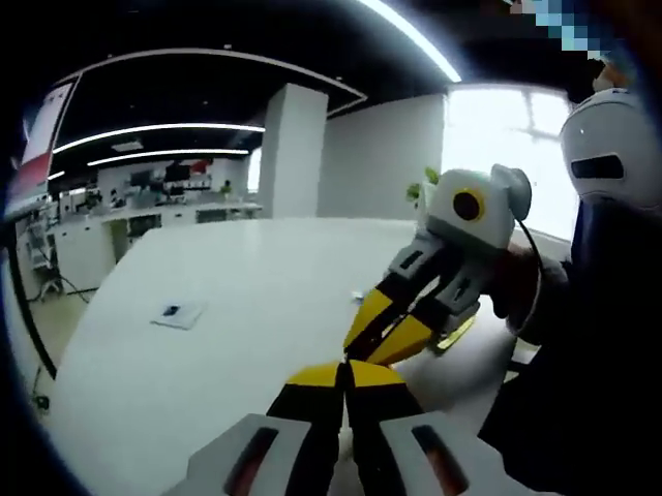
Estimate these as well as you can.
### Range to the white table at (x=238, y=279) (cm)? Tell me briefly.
Maybe 33.3 cm.

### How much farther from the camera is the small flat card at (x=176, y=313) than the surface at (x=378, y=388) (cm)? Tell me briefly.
Around 12.8 cm, I think.

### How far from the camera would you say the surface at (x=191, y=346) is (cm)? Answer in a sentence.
I'd estimate 16.5 cm.

